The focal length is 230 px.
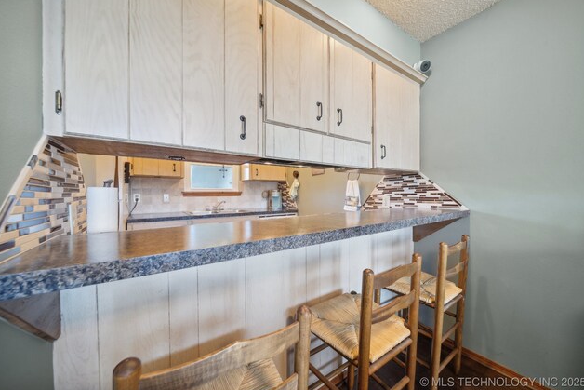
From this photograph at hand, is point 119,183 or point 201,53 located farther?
point 119,183

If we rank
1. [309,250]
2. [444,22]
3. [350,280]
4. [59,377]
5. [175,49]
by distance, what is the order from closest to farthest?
[59,377] → [175,49] → [309,250] → [350,280] → [444,22]

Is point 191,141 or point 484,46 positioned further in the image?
point 484,46

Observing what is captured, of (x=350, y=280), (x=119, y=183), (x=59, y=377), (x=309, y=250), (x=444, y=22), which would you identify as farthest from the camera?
(x=119, y=183)

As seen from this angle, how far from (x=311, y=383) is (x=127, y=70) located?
1.81m

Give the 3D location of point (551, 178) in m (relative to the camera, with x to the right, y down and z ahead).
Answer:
(1.66, -0.11, 1.46)

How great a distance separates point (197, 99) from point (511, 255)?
2232 mm

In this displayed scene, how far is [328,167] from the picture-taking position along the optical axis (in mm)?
1651

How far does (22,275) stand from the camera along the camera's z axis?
17.5 inches

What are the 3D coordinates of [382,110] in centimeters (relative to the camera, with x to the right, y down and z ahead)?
(71, -67, 180)

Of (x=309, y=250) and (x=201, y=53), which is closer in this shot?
(x=201, y=53)

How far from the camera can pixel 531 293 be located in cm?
152

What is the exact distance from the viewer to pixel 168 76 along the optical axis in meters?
0.93

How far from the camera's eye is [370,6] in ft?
5.85

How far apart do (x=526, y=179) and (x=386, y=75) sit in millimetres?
1226

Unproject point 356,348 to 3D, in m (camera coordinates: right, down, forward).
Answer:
(0.25, 0.60, 0.89)

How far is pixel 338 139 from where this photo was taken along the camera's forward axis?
1519 mm

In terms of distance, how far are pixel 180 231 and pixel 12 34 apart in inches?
30.5

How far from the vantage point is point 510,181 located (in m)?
1.64

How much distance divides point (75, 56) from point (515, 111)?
2461 mm

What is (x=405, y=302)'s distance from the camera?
883 mm

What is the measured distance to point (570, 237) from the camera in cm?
139

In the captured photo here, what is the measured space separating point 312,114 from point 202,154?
69cm
